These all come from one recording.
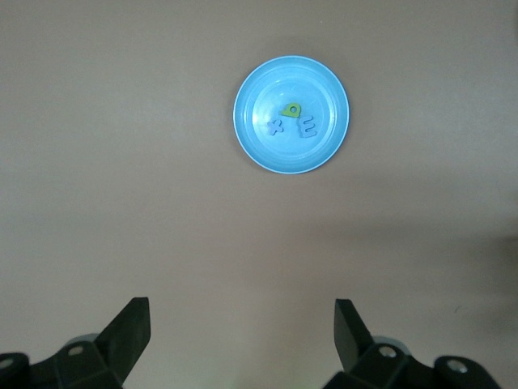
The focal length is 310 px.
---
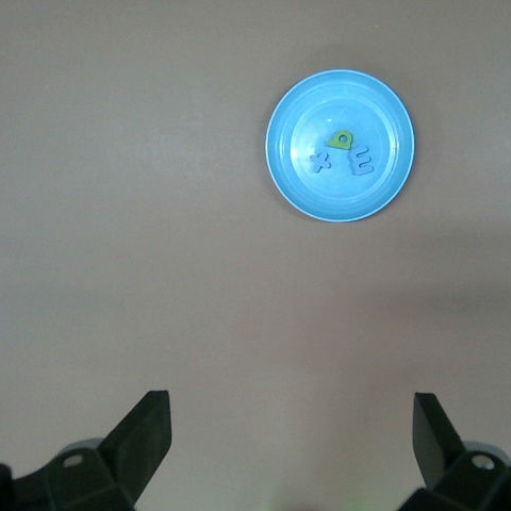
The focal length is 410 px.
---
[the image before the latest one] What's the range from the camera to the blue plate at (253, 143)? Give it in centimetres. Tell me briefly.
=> It's roughly 56.0 cm from the lens.
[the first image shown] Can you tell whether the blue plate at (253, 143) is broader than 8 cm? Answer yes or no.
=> yes
